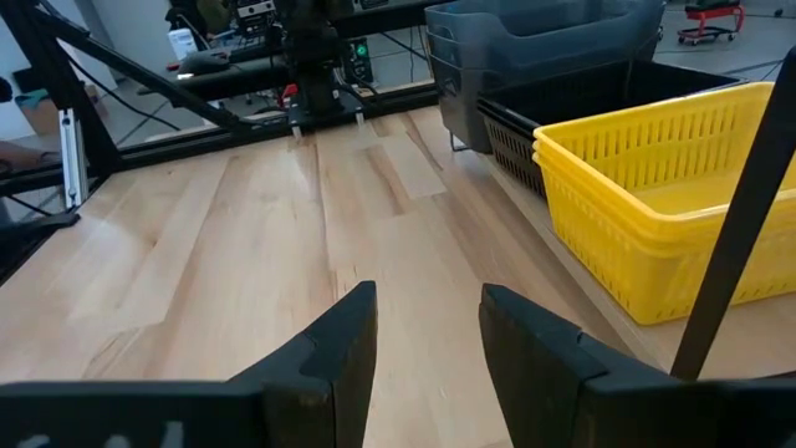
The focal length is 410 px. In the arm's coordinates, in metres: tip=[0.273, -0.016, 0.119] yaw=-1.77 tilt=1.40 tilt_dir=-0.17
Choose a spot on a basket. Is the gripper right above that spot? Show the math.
Basket: at (642, 163)
Where the gripper would land: below the picture
Error right in the picture ≈ 0.149 m
Error up in the picture ≈ 0.170 m
Picture right, in the arm's axes = (cos(yaw), sin(yaw)) = (cos(-1.77), sin(-1.77)) = (-0.198, -0.980)
Picture up, in the arm's axes = (-sin(yaw), cos(yaw)) = (0.980, -0.198)
Move = error right × picture right + error up × picture up = 0.149 × (-0.198, -0.980) + 0.170 × (0.980, -0.198) = (0.137, -0.180) m
New position = tip + move = (0.273, -0.016) + (0.137, -0.180) = (0.410, -0.196) m
Length of the move = √(0.137² + (-0.180)²) = 0.226 m
Lined up (within 0.02 m)? 0.226 ≥ 0.02, so no
